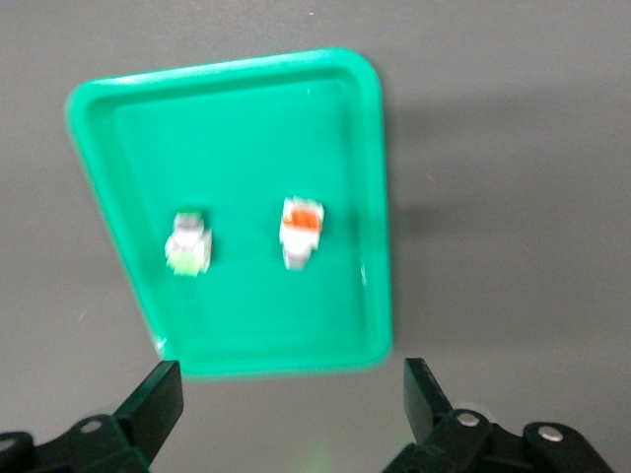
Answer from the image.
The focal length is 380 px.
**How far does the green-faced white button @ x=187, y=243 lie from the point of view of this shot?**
0.376 m

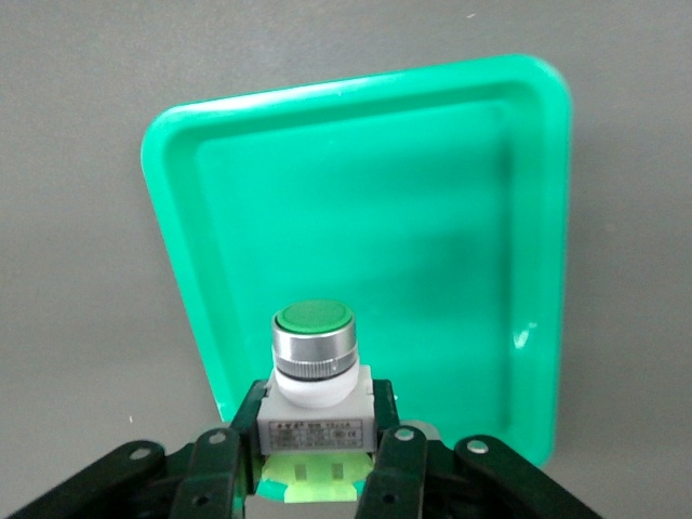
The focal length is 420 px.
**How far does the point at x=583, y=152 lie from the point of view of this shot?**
0.280 m

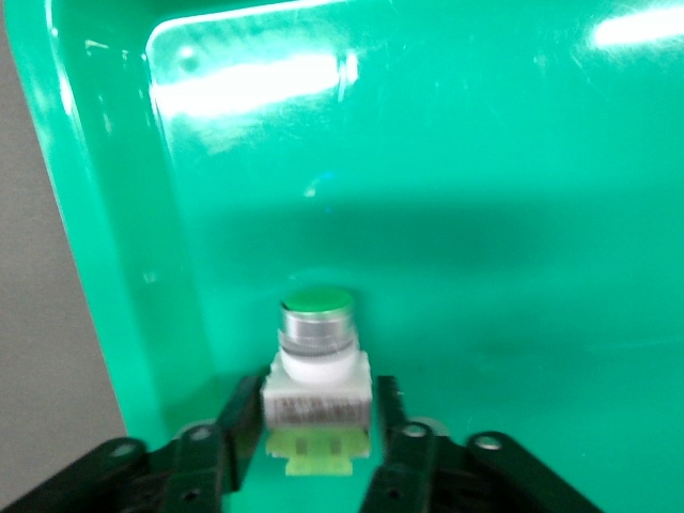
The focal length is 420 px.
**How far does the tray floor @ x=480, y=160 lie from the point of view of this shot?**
0.148 m

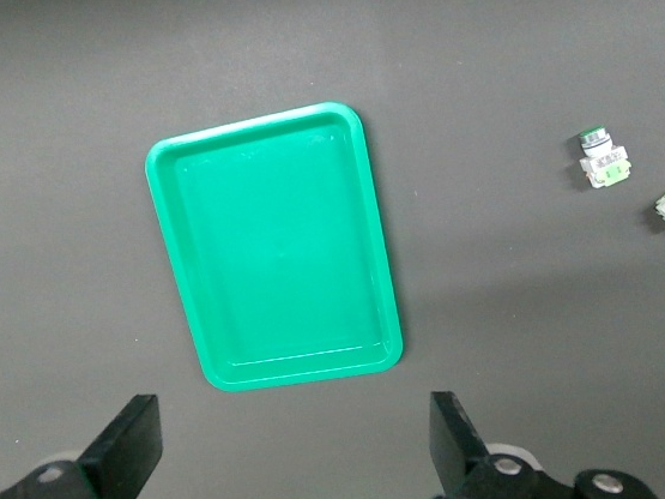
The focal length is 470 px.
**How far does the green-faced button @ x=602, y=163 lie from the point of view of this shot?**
0.511 m

